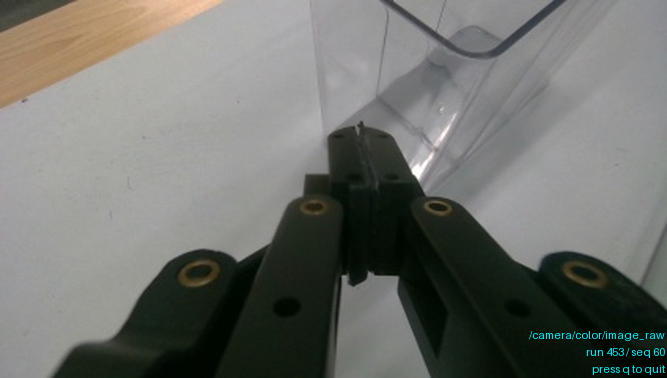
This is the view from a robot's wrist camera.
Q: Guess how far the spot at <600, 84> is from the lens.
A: Roughly 7.5 inches
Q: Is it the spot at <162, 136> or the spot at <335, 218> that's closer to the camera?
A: The spot at <335, 218>
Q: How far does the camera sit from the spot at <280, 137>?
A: Roughly 7.2 inches
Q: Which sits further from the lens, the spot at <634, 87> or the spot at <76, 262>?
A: The spot at <634, 87>
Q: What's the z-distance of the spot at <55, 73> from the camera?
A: Roughly 9.1 inches
